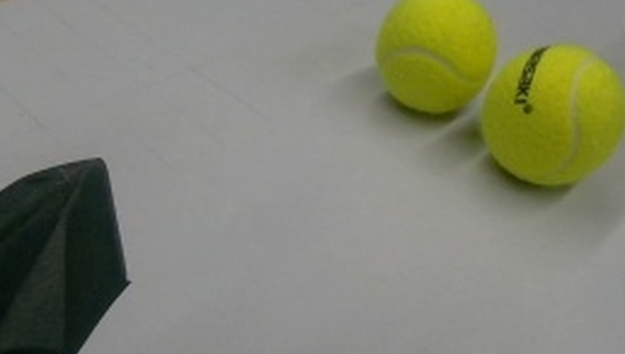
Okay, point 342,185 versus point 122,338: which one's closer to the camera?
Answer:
Point 122,338 is nearer.
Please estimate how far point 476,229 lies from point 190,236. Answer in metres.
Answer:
approx 0.127 meters
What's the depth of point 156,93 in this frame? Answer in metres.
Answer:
Looks like 0.307 meters.
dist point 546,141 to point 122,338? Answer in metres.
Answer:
Approximately 0.189 meters.
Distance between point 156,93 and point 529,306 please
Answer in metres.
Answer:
It's about 0.226 meters.
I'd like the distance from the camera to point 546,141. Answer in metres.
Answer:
Its depth is about 0.224 meters.
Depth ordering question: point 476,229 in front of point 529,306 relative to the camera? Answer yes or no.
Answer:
No
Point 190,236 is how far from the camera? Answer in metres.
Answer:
0.226 meters from the camera.
